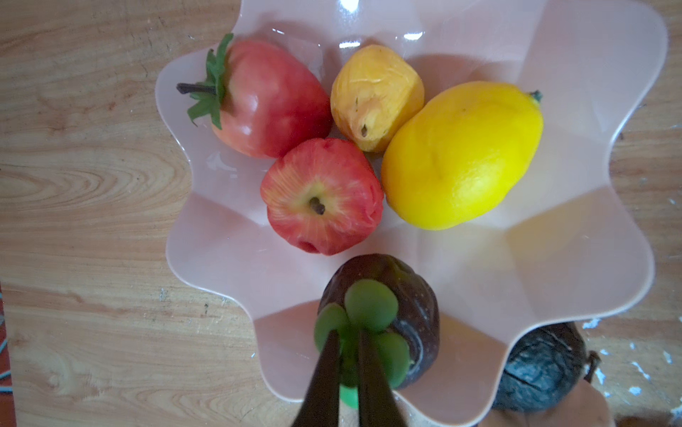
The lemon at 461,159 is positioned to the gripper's right.
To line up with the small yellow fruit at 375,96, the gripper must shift right.
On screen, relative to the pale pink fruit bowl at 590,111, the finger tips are lower.
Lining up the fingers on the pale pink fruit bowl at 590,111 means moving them 0.12 m right and 0.07 m up.
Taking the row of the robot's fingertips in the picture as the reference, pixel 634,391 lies below it.
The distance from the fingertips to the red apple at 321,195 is 0.06 m.
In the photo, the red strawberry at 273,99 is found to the left of the gripper.
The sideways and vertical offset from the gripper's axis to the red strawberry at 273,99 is 0.04 m left and 0.08 m up.
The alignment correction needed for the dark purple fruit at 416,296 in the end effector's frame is 0.03 m right and 0.01 m up.
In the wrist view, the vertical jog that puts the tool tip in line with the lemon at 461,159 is 0.06 m up.
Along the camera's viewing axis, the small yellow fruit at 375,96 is 0.13 m out.
